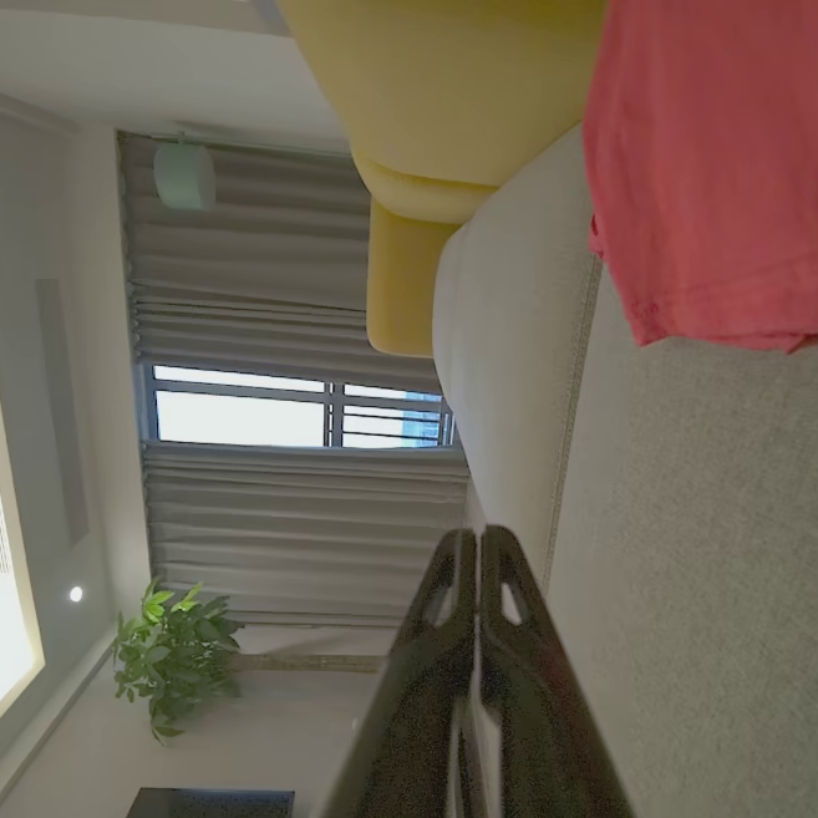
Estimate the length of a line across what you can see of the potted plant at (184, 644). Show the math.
Physical size ≈ 69.5 cm
Endpoints: (117, 690), (226, 617)
Size in the image = sqrt((226 - 117)^2 + (690 - 617)^2) = 131 px
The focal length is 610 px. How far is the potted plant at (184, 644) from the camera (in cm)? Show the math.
Depth = focal length * physical size / size in the image = 610 * 69.5 / 131 = 323.6 cm
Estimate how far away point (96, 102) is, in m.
2.512
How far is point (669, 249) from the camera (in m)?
0.214
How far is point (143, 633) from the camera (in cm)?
339.3
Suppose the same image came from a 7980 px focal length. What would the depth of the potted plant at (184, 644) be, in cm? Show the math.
Depth = focal length * physical size / size in the image = 7980 * 69.5 / 131 = 4233.7 cm
